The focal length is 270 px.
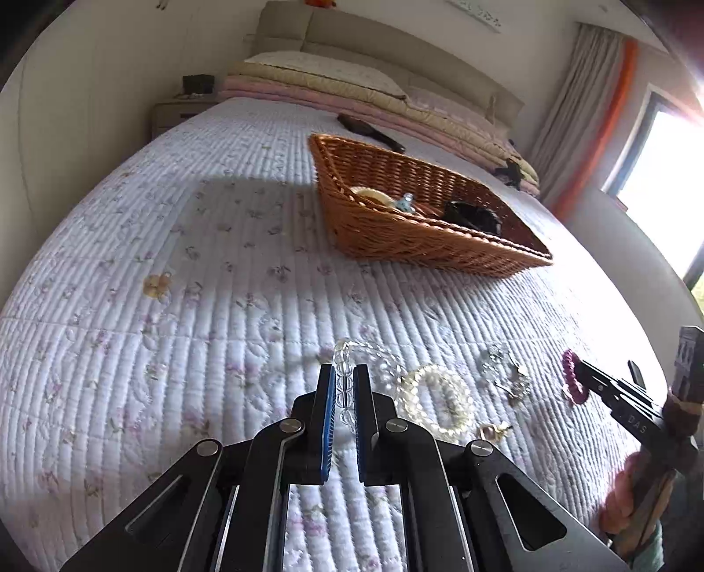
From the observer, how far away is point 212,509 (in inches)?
1.67

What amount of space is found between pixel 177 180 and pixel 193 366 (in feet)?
0.76

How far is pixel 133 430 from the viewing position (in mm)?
90

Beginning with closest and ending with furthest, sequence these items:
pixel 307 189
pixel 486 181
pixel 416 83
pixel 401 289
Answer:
pixel 401 289 < pixel 307 189 < pixel 486 181 < pixel 416 83

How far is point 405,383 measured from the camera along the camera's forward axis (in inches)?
6.22

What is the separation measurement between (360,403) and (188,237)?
0.608ft

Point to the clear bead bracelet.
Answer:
(343, 367)

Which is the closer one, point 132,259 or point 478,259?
point 132,259

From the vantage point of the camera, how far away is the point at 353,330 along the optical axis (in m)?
0.18

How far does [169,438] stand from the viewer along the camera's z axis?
0.317ft

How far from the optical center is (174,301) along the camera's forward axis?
0.483 feet

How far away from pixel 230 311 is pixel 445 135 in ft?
4.19

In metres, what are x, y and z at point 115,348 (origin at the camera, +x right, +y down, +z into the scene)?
(-0.132, 0.027, 0.112)

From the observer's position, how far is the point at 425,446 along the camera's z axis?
2.44 inches

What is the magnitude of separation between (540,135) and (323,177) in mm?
2559

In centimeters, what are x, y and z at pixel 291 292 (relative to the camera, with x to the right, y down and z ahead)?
(-3.7, -0.6, 18.3)

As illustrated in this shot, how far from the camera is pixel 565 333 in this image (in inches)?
10.90

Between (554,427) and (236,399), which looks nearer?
(236,399)

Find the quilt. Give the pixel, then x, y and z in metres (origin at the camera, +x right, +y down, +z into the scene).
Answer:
(176, 308), at (-0.105, 0.004, 0.144)
